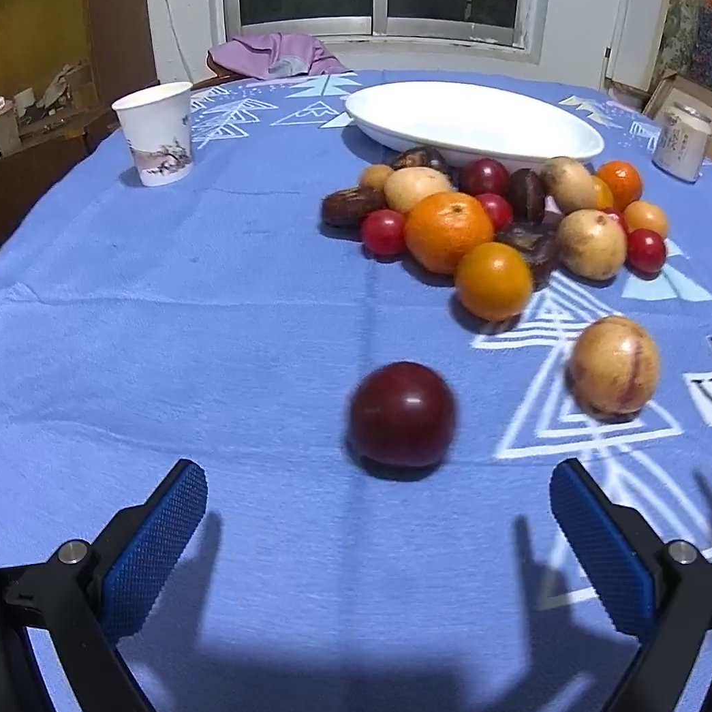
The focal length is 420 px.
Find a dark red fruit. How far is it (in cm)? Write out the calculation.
Pixel: (404, 407)
Endpoints: (349, 414), (455, 414)
Size in the image = 455 - 349 = 106 px
Actual size ~ 3.5 cm
Depth = focal length * actual size / size in the image = 420 * 3.5 / 106 = 13.9 cm
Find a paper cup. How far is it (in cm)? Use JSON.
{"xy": [154, 118], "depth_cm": 26.9}
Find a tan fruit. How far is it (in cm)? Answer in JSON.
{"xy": [616, 358], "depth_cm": 15.1}
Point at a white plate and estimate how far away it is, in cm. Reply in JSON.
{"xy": [469, 121], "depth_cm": 41.1}
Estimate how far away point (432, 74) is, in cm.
57.0
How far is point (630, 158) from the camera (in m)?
0.406
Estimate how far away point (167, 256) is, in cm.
23.9
